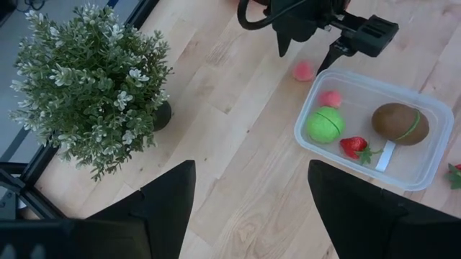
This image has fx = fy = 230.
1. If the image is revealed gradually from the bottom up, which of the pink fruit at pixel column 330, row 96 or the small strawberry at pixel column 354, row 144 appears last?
The pink fruit.
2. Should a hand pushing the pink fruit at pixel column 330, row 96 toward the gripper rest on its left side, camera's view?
No.
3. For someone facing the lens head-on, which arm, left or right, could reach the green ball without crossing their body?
Left.
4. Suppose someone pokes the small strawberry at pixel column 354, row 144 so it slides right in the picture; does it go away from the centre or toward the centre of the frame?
Away from the centre.
